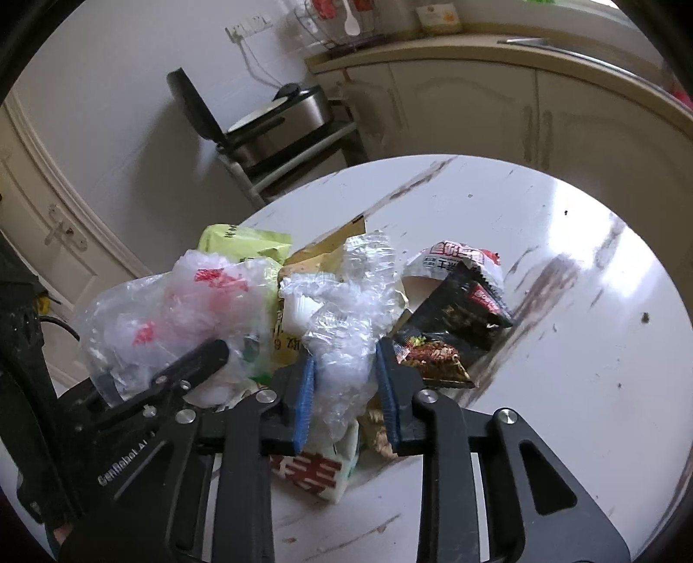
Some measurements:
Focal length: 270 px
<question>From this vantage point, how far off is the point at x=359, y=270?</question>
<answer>Looks like 13.5 centimeters.</answer>
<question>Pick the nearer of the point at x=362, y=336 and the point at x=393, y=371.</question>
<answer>the point at x=393, y=371</answer>
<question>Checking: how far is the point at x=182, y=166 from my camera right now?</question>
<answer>Its depth is about 82.5 centimeters.</answer>
